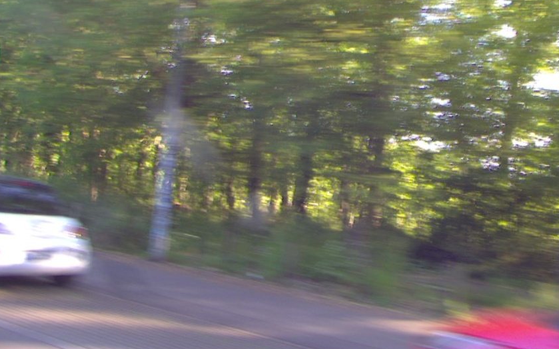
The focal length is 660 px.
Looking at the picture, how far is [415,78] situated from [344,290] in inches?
145

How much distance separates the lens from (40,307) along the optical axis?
26.9 feet

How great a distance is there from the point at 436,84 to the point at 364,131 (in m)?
1.77

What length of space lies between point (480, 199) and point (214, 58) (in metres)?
9.34

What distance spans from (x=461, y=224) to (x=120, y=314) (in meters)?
11.8

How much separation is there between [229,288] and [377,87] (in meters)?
4.16

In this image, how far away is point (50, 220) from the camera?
9099mm

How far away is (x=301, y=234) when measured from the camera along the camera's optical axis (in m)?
12.2

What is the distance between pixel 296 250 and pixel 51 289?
162 inches

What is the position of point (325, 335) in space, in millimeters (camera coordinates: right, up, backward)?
(583, -1920, -8033)

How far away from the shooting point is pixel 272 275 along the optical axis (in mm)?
11735

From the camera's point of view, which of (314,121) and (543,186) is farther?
(543,186)

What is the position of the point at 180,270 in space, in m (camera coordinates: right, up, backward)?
(-1.82, -1.72, -12.32)

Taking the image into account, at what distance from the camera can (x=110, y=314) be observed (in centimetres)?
828

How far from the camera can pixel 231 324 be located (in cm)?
822

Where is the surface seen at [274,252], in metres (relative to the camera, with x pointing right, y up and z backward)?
(-0.06, -1.36, -11.88)

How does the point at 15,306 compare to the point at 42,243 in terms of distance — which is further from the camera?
the point at 42,243

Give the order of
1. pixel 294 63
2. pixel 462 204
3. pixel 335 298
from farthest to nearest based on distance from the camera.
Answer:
pixel 462 204 → pixel 294 63 → pixel 335 298

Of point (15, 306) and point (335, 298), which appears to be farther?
point (335, 298)

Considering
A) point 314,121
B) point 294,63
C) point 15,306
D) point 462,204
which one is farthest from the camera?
point 462,204

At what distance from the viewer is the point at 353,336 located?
8.00 meters

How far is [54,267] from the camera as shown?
9075mm

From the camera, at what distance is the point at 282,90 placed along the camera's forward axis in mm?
12565
